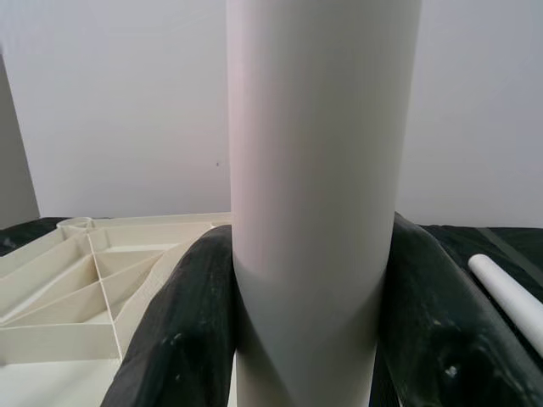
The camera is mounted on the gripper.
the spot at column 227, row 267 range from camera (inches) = 3
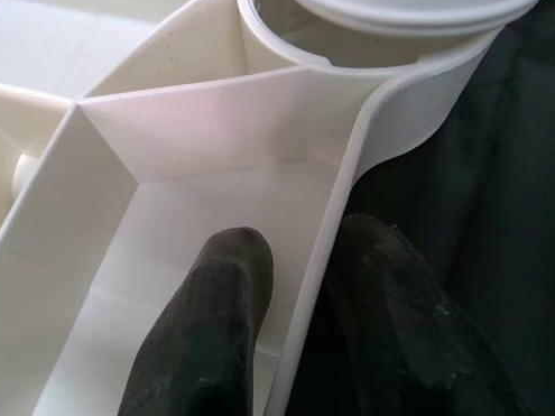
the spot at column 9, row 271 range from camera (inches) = 4
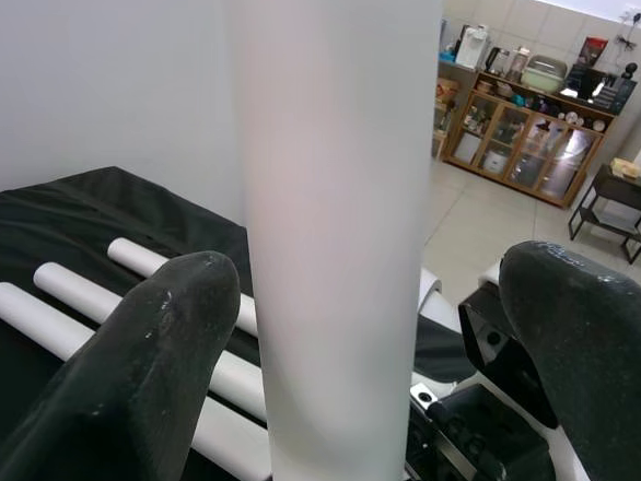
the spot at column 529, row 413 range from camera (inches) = 6
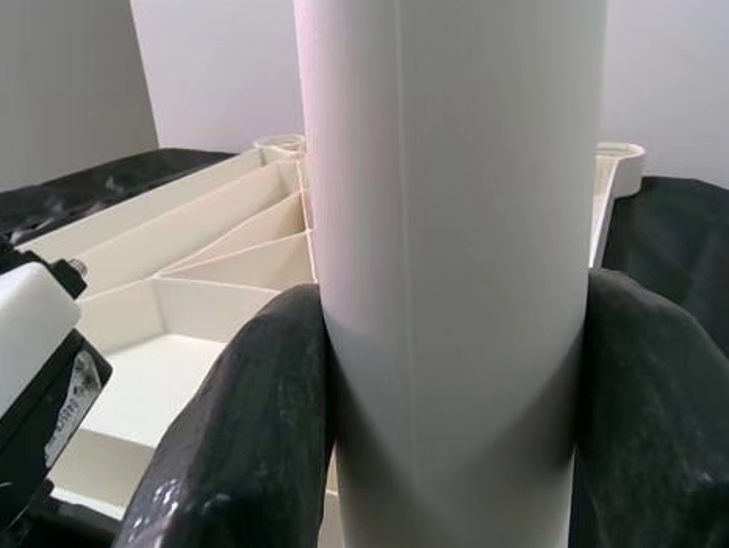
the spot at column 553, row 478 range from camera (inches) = 3
